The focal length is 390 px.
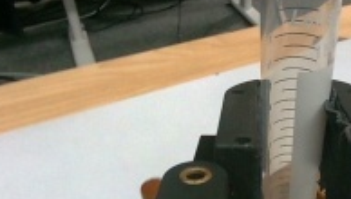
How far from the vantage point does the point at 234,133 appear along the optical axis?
7.0cm

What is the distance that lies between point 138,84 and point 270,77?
0.296 m

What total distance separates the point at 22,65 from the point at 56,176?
1438 mm

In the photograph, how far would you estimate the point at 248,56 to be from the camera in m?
0.388

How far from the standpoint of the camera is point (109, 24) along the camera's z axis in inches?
71.41

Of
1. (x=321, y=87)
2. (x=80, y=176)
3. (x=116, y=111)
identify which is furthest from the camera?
(x=116, y=111)

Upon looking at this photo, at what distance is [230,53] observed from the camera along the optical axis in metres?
0.398

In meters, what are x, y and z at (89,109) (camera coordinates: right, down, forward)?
(-0.062, 0.008, 0.311)

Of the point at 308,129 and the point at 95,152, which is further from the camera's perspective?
the point at 95,152

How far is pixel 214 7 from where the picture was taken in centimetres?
189.4

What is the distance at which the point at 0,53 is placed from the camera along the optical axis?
168.9cm

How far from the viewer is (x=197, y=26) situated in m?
1.747

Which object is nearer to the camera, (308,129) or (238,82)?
(308,129)

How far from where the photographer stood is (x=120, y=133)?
28.6 centimetres

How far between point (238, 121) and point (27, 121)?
290 millimetres

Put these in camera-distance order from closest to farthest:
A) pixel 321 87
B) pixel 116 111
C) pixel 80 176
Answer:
1. pixel 321 87
2. pixel 80 176
3. pixel 116 111

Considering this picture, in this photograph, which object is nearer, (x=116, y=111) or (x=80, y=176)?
(x=80, y=176)

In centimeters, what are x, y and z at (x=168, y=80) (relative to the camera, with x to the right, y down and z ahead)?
(-0.4, -1.7, 36.7)

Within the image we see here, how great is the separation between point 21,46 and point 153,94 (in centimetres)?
153.6

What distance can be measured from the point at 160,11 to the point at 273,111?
1.858m

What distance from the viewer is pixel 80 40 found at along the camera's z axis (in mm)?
1631

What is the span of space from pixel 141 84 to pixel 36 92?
88 millimetres

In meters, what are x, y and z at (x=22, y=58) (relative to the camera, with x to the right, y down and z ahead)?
(-0.568, -0.155, 1.643)
